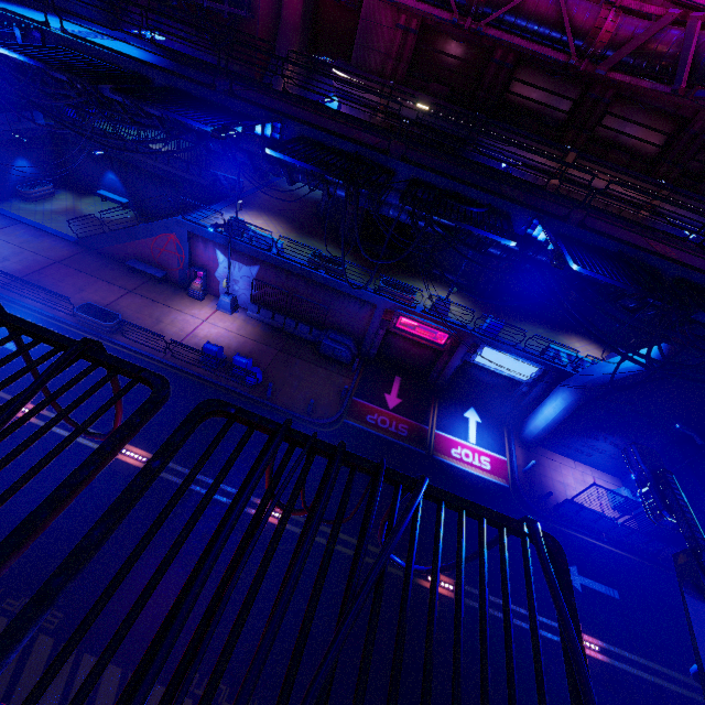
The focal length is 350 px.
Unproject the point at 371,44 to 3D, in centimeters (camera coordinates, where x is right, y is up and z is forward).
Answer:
(102, 1636, 1873)

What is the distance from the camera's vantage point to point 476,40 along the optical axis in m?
17.3

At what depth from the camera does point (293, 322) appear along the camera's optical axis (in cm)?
2238

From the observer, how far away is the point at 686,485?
55.8 ft

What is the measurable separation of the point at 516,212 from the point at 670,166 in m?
15.4

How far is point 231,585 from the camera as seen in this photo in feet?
6.09

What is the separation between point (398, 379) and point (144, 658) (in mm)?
21416

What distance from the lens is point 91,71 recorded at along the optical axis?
9.38 metres

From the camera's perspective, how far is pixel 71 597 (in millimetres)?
11148

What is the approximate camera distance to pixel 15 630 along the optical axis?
1568 millimetres

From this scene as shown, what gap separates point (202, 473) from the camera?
15062 mm

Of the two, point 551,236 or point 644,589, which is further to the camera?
point 644,589

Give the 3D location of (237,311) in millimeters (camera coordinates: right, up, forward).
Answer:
(-7521, 2699, 23031)

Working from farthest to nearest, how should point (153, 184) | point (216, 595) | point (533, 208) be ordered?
1. point (153, 184)
2. point (533, 208)
3. point (216, 595)

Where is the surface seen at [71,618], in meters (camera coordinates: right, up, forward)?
(-8.63, -8.16, 10.81)

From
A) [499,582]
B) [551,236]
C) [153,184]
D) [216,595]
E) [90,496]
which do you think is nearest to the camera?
[216,595]

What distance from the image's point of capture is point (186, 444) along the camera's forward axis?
51.9ft

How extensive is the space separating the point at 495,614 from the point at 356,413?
34.6 ft

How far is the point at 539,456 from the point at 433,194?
57.2 ft

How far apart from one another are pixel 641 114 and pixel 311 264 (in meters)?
18.3

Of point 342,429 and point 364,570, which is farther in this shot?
point 342,429

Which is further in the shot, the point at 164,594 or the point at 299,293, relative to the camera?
the point at 299,293

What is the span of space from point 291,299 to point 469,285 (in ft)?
40.9
